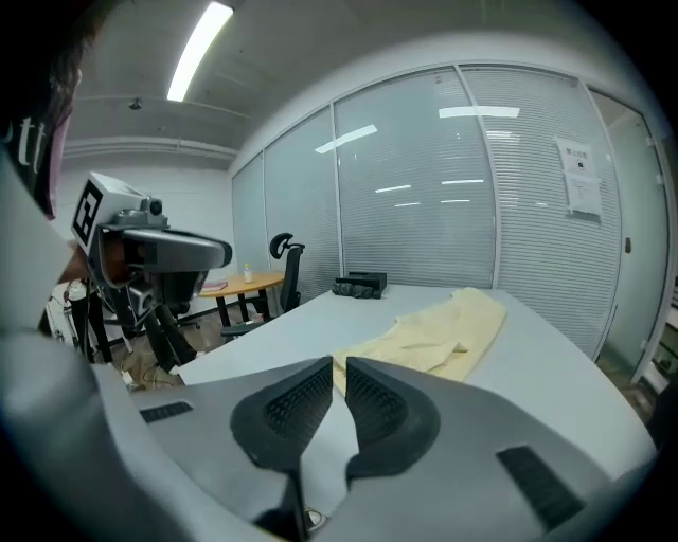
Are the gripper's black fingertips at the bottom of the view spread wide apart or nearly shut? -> They are nearly shut, with only a narrow gap between them.
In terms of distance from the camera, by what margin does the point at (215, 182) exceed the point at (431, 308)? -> 1.47 m
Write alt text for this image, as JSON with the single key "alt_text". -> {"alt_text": "Fisheye view from a gripper over a white table with a yellow cloth, in an office with glass partitions and blinds."}
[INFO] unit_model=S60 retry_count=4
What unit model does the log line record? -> The log line records the unit model as S60.
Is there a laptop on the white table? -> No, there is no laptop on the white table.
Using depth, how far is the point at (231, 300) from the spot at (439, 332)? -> 3.09 m
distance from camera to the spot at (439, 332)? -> 0.37 m
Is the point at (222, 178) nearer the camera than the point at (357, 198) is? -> no
